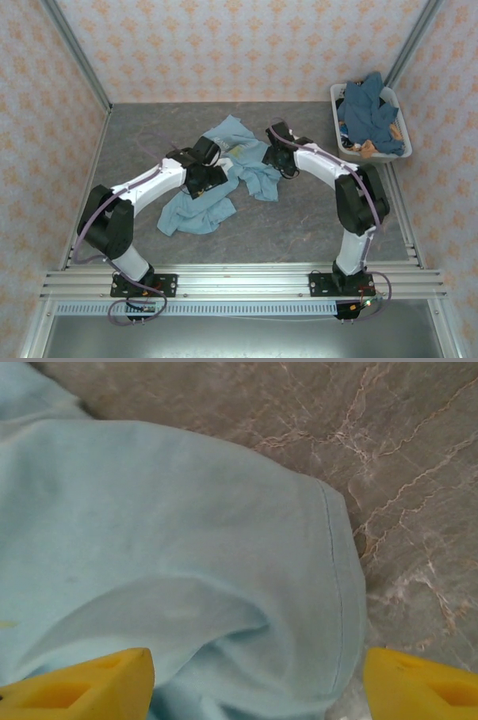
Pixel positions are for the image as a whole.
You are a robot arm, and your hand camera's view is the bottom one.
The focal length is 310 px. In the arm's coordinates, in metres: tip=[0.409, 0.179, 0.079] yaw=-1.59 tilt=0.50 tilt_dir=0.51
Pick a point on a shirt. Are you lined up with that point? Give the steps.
Shirt: at (175, 533)
Going straight down, the gripper lands at: (285, 621)
Error right in the image ≈ -0.056 m
Error up in the image ≈ 0.039 m
Image right, in the arm's axes = (cos(yaw), sin(yaw)) = (cos(-1.59), sin(-1.59)) = (-0.019, -1.000)
Image up, in the arm's axes = (-sin(yaw), cos(yaw)) = (1.000, -0.019)
Move = error right · image right + error up · image up = -0.056 · (-0.019, -1.000) + 0.039 · (1.000, -0.019) = (0.040, 0.055) m
New position = tip + move = (0.409, 0.179) + (0.040, 0.055) = (0.449, 0.234) m
Length of the move = √(0.040² + 0.055²) = 0.068 m
Lined up (within 0.02 m)? 0.068 ≥ 0.02, so no
